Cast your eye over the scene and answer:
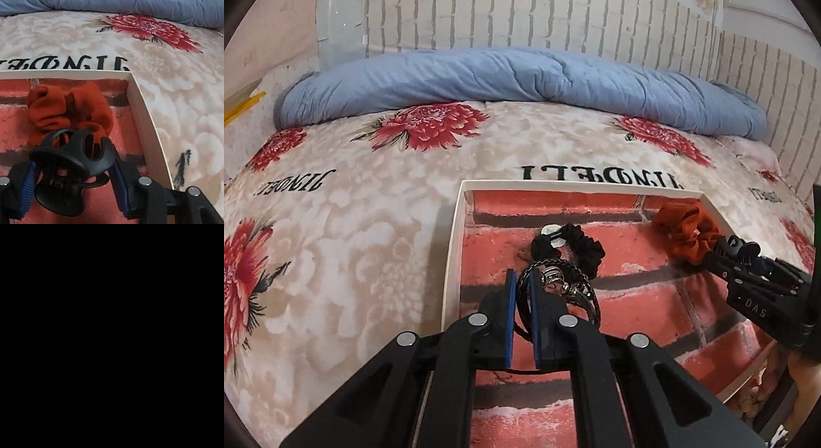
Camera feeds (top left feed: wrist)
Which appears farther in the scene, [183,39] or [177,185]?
[183,39]

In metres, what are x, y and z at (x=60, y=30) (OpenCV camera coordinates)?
(-0.112, -0.190, 0.356)

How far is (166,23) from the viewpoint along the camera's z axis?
512mm

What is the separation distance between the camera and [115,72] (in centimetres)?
20.6

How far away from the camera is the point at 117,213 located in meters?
0.124

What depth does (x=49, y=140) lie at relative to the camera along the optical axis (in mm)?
94

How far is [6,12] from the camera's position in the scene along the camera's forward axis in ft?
1.413

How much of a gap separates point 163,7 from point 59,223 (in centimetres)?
63.5

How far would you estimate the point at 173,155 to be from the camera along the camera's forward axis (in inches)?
6.89

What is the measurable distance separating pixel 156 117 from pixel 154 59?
135mm

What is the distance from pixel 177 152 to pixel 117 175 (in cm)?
11.4

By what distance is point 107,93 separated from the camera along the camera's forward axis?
0.715ft

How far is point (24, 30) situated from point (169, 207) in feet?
1.461

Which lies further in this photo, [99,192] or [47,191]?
[99,192]

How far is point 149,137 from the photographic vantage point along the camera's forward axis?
15.8cm

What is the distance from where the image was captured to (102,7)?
1.602 feet

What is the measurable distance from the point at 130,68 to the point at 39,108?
0.178 m

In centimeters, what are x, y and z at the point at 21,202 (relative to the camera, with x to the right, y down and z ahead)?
(-3.7, 4.1, 6.0)

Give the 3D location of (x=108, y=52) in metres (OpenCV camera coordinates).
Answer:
(-0.004, -0.106, 0.297)

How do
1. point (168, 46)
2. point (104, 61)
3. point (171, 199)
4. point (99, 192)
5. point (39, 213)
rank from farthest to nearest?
point (168, 46) → point (104, 61) → point (99, 192) → point (39, 213) → point (171, 199)

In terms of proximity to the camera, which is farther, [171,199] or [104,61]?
[104,61]

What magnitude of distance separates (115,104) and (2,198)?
16.7cm

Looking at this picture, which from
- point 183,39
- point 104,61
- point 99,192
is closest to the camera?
point 99,192
